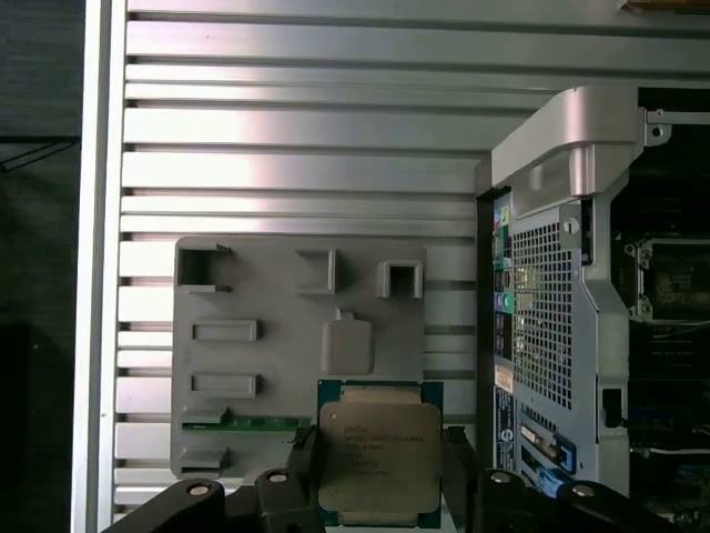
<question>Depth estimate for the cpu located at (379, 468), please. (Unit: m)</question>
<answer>Roughly 0.151 m from the viewpoint.</answer>
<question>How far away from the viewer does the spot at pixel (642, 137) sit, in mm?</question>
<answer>Roughly 230 mm from the viewpoint.</answer>
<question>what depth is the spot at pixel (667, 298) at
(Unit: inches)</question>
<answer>About 14.9 in.</answer>
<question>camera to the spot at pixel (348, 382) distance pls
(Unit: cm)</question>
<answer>Roughly 17.3 cm from the viewpoint.</answer>
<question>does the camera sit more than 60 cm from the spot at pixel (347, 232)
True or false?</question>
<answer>False.</answer>
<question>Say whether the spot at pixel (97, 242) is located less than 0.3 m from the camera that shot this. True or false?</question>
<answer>False.</answer>
